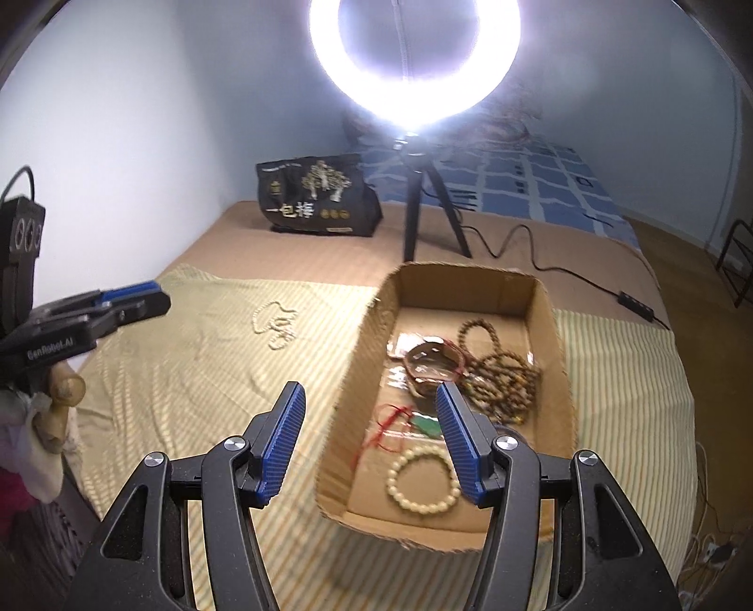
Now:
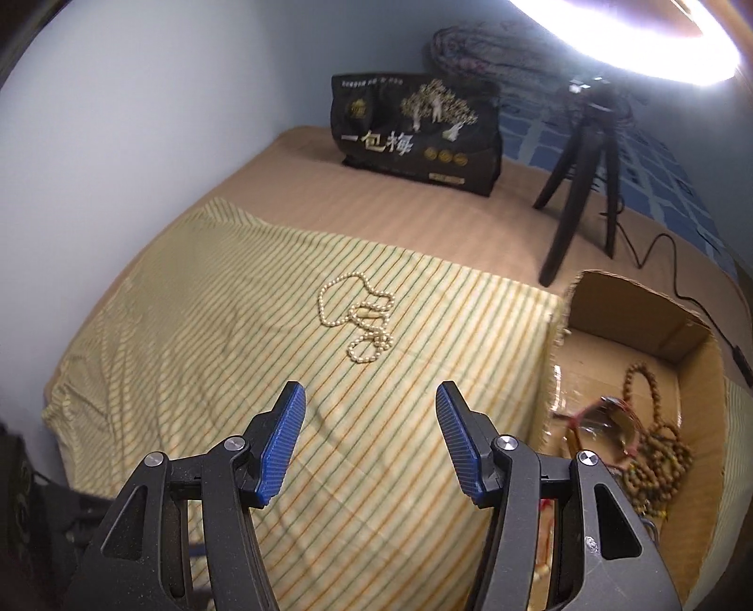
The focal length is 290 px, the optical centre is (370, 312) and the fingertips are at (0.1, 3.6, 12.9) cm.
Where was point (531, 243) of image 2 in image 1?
[396, 261]
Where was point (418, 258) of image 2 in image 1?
[313, 286]
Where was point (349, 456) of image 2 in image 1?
[269, 399]
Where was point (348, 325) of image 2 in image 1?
[270, 330]
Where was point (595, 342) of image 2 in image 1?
[437, 313]
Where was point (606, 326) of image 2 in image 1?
[440, 300]
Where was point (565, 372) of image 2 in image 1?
[407, 334]
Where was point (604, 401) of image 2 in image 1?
[428, 342]
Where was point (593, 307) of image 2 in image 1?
[425, 290]
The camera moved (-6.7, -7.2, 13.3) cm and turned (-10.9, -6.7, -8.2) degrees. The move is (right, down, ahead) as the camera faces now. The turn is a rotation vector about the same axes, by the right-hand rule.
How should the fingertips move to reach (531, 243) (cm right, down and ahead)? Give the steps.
Same point in image 1: (396, 261)
Lens distortion: too large to triangulate
Depth ≈ 26.9 cm
Right of the camera ≈ 17.2 cm
Down from the camera ≈ -7.4 cm
Offset = (right, down, depth) - fingertips = (17.2, -7.4, 26.9) - (0.1, 3.6, 12.9) = (17.1, -11.0, 14.0) cm
If I closed now, would that point be between the fingertips? no
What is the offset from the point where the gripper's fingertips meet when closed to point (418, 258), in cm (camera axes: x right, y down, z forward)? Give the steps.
Same point in image 1: (313, 286)
Lens distortion: small
Corrected for the turn = (313, 286) rotated by (10.9, 6.7, 8.2) degrees = (354, 224)
Parallax in x = 354 - 418 = -64 px
Pixels from centre = 354 - 370 = -16 px
Depth = (focal length × move right - pixels from centre × move ahead) / parallax = (290 × (-6.7) - (-16) × 13.3) / (-64) = (-1943 - (-212.8)) / (-64) = -1730.2 / (-64) = 27.0 cm
Right of the camera = (x - centre x) × depth / focal length = (418 - 370) × 27.0 / 290 = 4.5 cm
Down from the camera = (y - centre y) × depth / focal length = (258 - 312) × 27.0 / 290 = -5.0 cm
Offset = (right, down, depth) - fingertips = (4.5, -5.0, 27.0) - (0.1, 3.6, 12.9) = (4.4, -8.6, 14.1) cm
If I closed now, would that point be between the fingertips? no
